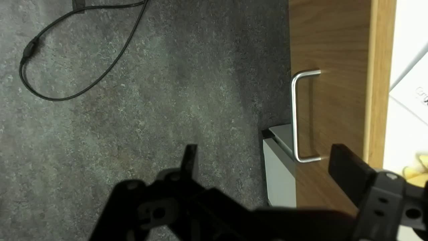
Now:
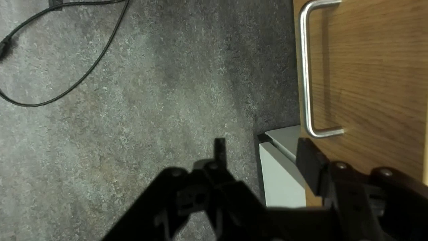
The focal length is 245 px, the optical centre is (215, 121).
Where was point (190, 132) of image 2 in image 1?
[199, 126]
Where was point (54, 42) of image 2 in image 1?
[77, 42]
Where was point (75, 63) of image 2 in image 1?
[96, 62]
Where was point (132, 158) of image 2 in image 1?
[147, 148]
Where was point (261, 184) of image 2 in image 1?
[263, 174]
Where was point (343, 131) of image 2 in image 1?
[320, 159]
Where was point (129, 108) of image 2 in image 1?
[144, 103]
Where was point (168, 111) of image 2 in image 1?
[180, 107]
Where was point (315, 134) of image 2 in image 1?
[299, 160]
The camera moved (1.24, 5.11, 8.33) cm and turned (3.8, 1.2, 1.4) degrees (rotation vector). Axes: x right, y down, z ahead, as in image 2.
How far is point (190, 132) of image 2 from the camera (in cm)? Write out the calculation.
Match in image 1: (199, 126)
Lens distortion: small
Without the rotation = (199, 126) rotated by (-3.8, -1.2, -1.4) degrees = (194, 143)
Disparity in y = 143 - 132 = 11 px
Pixels from centre = 143 - 121 = 22 px
Depth = (focal length * move down - pixels from centre * move ahead) / disparity = (245 * 5.11 - 22 * 8.33) / 11 = (1251.95 - 183.26) / 11 = 1068.69 / 11 = 97.2 cm
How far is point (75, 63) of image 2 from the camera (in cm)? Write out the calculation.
Match in image 1: (96, 62)
Lens distortion: small
Without the rotation = (96, 62) rotated by (-3.8, -1.2, -1.4) degrees = (90, 81)
Disparity in y = 81 - 63 = 18 px
Pixels from centre = 81 - 121 = -40 px
Depth = (focal length * move down - pixels from centre * move ahead) / disparity = (245 * 5.11 - (-40) * 8.33) / 18 = (1251.95 - (-333.2)) / 18 = 1585.15 / 18 = 88.1 cm
